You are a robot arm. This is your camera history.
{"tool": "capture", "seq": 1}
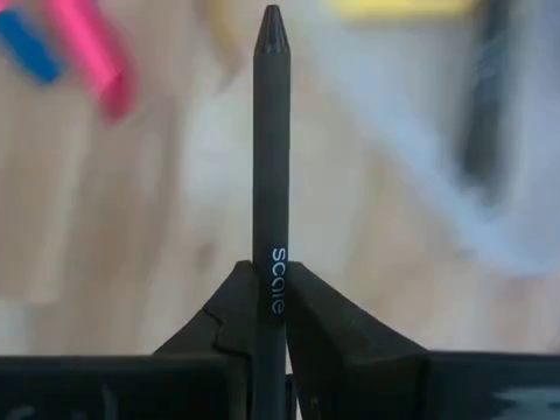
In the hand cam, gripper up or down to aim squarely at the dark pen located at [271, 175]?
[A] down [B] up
B
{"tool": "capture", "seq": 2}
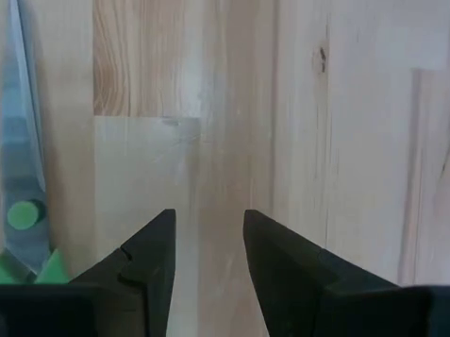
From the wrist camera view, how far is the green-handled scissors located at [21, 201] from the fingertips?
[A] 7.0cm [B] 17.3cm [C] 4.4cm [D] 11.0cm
A
